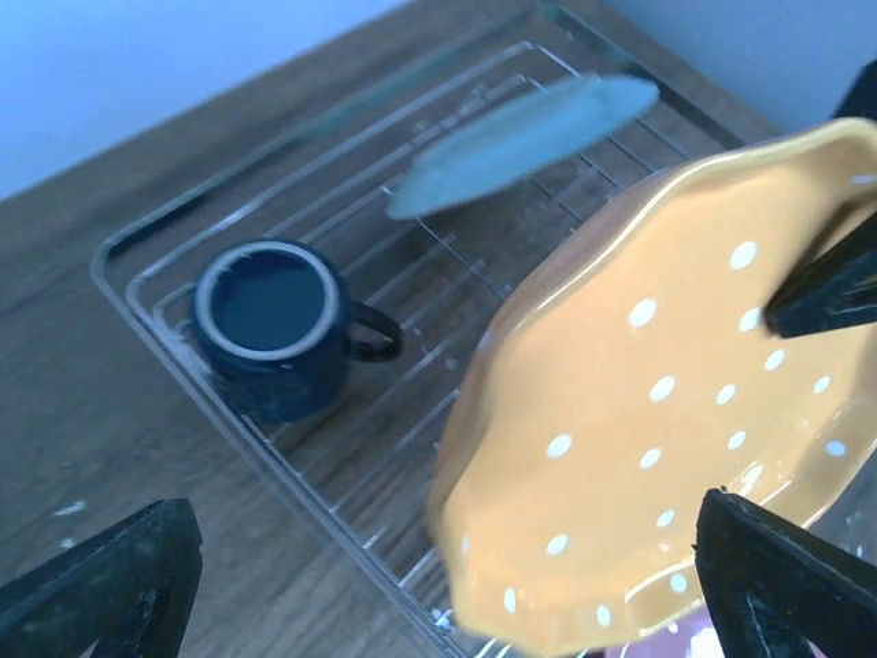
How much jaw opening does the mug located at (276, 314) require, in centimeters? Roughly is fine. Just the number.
8

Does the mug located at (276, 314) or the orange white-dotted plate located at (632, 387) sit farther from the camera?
mug

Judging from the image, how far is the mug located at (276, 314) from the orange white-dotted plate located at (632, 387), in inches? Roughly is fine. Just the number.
7

